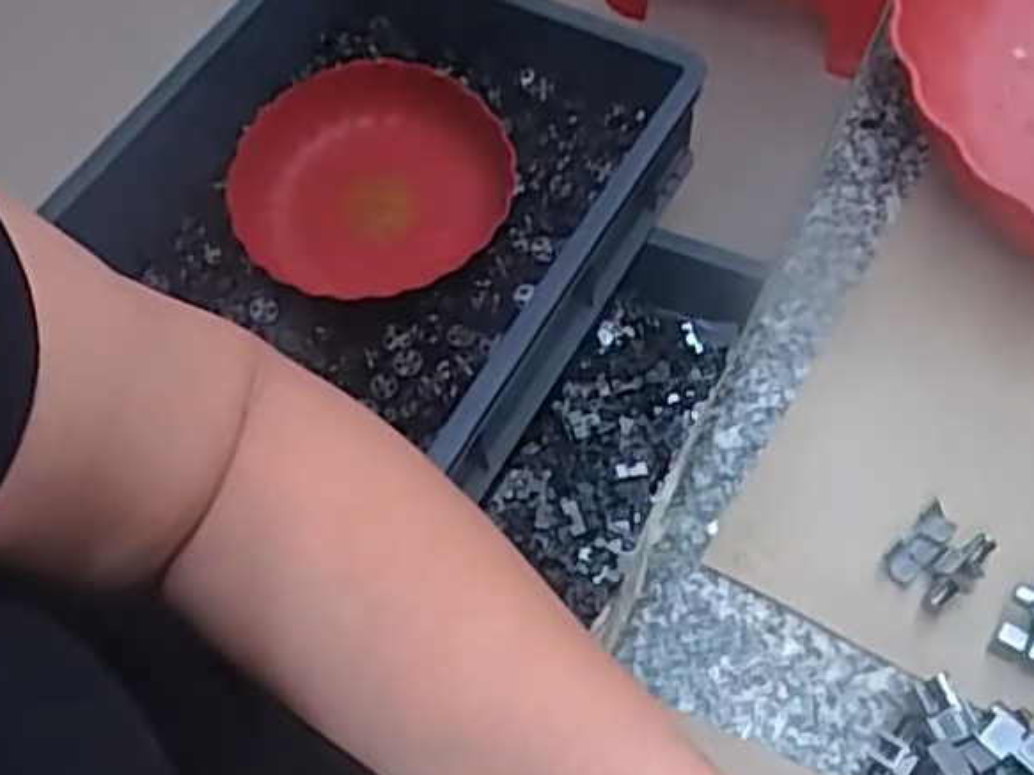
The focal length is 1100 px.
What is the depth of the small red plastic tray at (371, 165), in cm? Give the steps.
Endpoints: (226, 179), (516, 179)
Actual size ≈ 29.4 cm
Size in the image = 516 - 226 = 290 px
Distance = focal length * actual size / size in the image = 1100 * 29.4 / 290 = 111.5 cm
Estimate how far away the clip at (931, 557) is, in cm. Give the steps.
Endpoints: (991, 536), (924, 612)
Actual size ≈ 3.2 cm
Size in the image = sqrt((991 - 924)^2 + (612 - 536)^2) = 101 px
Distance = focal length * actual size / size in the image = 1100 * 3.2 / 101 = 34.9 cm
